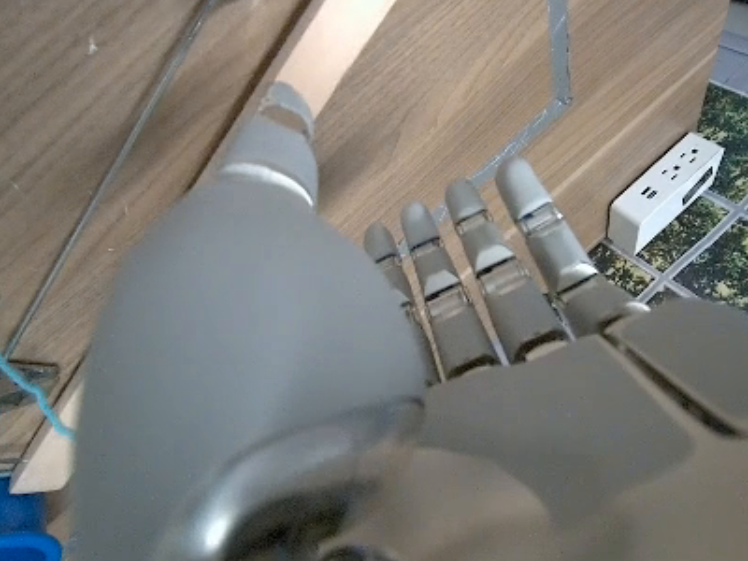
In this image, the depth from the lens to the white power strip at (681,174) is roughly 51 cm.
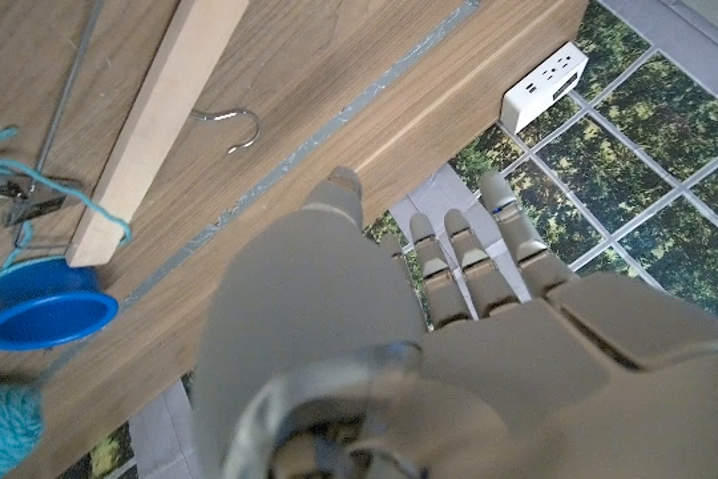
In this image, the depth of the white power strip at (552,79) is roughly 50 cm.
